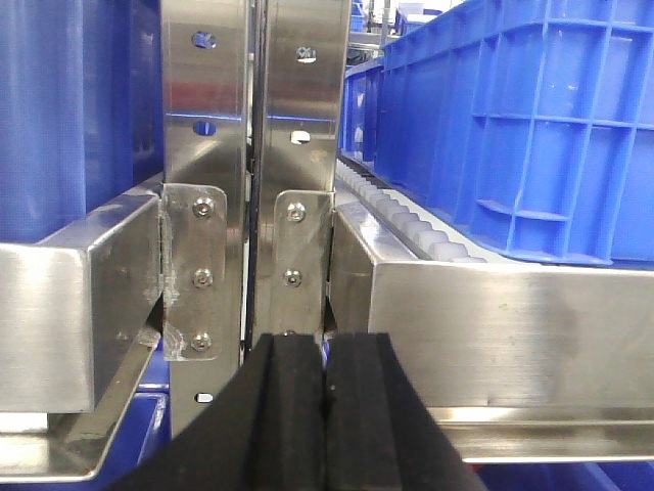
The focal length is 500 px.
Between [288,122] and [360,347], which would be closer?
[360,347]

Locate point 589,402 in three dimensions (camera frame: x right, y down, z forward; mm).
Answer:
(127, 83, 235)

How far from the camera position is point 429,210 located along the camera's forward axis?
403 millimetres

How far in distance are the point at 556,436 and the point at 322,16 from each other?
240 mm

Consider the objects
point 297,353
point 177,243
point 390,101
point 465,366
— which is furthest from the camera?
point 390,101

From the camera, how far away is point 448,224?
0.352 metres

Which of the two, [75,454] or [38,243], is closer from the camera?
[38,243]

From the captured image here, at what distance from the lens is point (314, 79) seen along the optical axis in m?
0.295

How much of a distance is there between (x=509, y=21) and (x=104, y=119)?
24.3 centimetres

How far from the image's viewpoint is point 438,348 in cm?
22.2

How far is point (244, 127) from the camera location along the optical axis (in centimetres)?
29.2

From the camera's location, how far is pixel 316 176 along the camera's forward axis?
0.322m

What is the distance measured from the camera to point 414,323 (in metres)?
0.220

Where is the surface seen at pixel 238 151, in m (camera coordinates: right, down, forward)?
(-0.044, -0.041, 0.295)

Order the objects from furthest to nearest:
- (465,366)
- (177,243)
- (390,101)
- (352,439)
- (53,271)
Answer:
(390,101) → (177,243) → (465,366) → (53,271) → (352,439)

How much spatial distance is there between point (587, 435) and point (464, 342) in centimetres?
6.6

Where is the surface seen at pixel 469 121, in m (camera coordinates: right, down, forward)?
(0.098, -0.065, 0.322)

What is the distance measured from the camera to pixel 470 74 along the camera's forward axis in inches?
12.73

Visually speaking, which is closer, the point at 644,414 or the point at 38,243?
the point at 38,243

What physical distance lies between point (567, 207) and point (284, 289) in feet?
0.588

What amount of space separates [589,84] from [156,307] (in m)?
0.304

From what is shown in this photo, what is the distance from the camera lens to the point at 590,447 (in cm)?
21.2

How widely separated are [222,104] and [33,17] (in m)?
0.099
